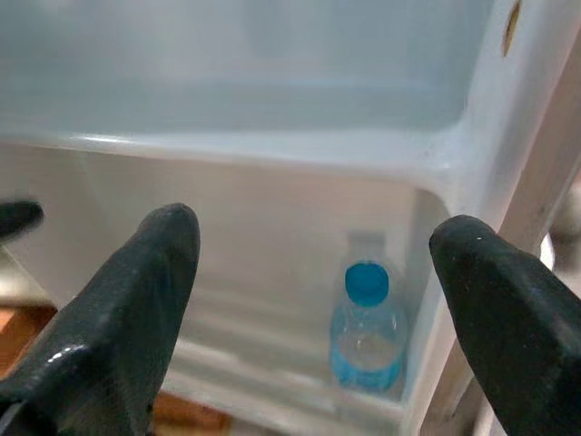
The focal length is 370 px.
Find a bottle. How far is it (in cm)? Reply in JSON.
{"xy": [368, 324], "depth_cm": 25.7}
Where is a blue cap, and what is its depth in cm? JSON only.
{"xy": [366, 277], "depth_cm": 25.1}
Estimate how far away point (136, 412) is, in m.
0.065
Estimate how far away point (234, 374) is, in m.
0.338
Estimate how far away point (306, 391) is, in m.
0.317
